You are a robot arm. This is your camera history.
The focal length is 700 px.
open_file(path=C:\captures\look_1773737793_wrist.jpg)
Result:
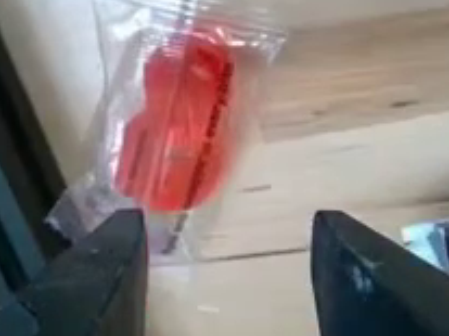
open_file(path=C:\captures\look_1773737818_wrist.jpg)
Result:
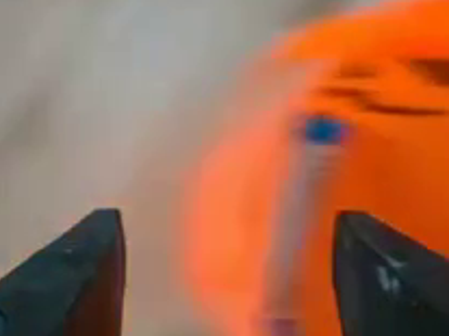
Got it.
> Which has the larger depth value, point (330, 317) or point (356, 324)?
Point (330, 317), by depth.
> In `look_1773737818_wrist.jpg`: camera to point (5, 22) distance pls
25.6cm or so.
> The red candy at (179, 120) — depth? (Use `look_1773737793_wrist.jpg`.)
It's roughly 14.7cm from the lens.
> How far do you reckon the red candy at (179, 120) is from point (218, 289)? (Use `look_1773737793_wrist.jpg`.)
The distance is about 5.2cm.
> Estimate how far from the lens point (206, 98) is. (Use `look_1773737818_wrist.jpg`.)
I'd estimate 28.2cm.
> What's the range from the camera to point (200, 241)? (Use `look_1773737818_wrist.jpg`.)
27.5cm or so.
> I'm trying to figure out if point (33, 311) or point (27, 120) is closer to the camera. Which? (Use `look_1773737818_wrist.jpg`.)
The nearer one is point (33, 311).
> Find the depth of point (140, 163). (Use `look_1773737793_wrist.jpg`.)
Approximately 15.4cm.
